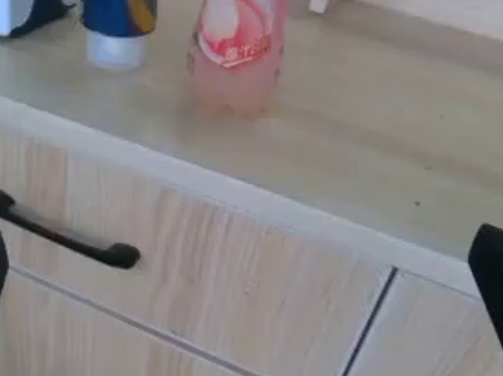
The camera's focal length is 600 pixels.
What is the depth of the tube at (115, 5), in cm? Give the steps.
Real span ~ 5.4 cm
Edges: (80, 4), (155, 7)
Span in pixels = sqrt((155 - 80)**2 + (7 - 4)**2) = 75 px
Depth = focal length * real span / span in pixels = 600 * 5.4 / 75 = 43.2 cm
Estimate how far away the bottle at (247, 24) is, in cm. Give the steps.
Real span ~ 5.7 cm
Edges: (198, 16), (284, 31)
Span in pixels = sqrt((284 - 198)**2 + (31 - 16)**2) = 87 px
Depth = focal length * real span / span in pixels = 600 * 5.7 / 87 = 39.3 cm
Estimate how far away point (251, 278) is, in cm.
38.7
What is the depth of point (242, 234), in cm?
37.0
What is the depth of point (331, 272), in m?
0.36
